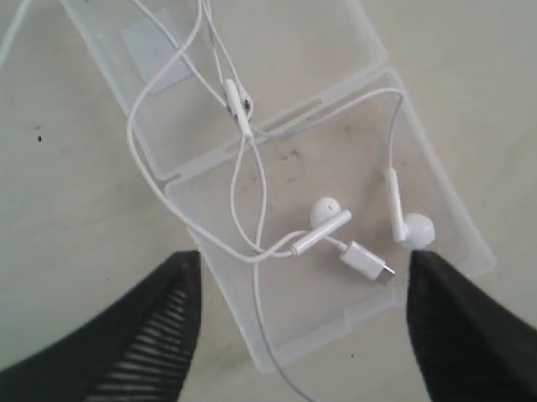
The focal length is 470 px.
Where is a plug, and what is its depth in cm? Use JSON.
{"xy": [367, 262], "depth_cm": 21.0}
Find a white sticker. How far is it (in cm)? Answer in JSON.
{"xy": [153, 47], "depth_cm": 21.2}
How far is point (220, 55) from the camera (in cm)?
21.0
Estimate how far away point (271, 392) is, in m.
0.224
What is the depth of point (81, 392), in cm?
6.2
